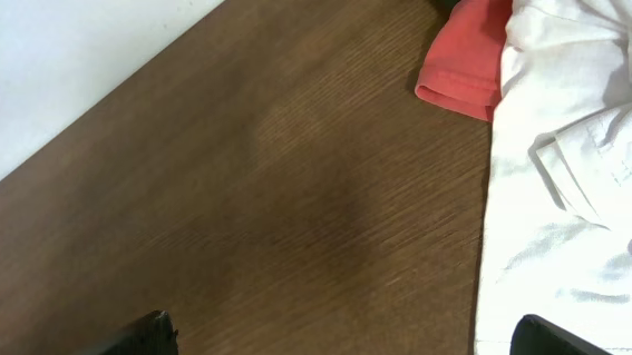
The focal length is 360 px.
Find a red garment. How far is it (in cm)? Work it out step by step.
Pixel: (459, 77)
Edge pixels: (433, 42), (500, 61)
Apparent size = sqrt((500 - 433)^2 + (61 - 42)^2) = 70 px
Actual size ≈ 3.8 cm
Depth = focal length * actual size / apparent size = 360 * 3.8 / 70 = 19.5 cm
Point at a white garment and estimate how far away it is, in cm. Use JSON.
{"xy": [593, 265], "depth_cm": 17.0}
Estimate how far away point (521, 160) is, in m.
0.189
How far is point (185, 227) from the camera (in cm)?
26.0
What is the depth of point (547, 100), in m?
0.182
